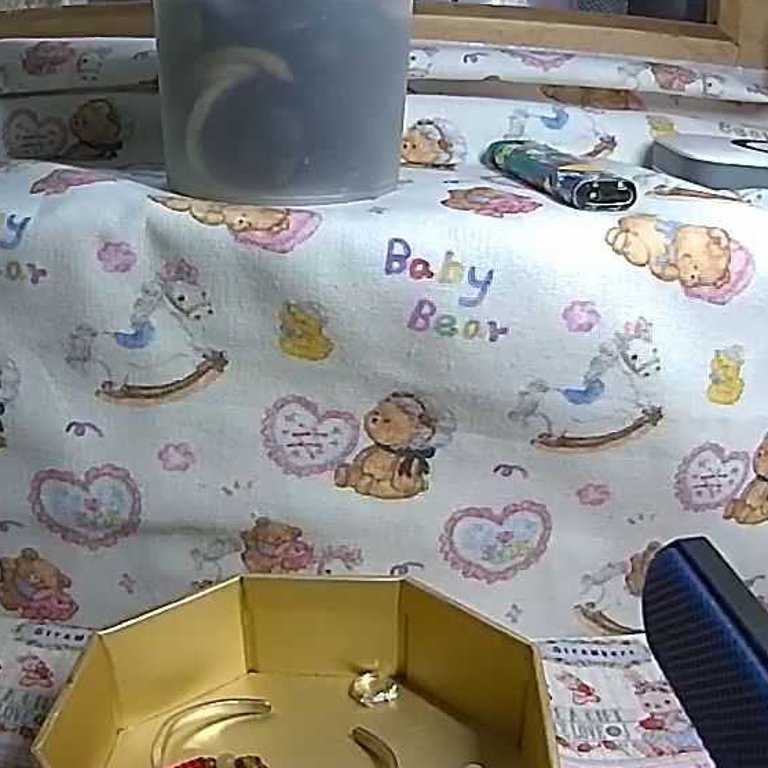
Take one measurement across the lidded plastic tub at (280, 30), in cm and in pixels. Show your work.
True size: about 7.8 cm
Edge pixels: (154, 24), (412, 24)
Apparent size = 412 - 154 = 258 px
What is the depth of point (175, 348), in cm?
24.3
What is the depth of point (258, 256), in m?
0.23
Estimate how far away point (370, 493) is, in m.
0.26
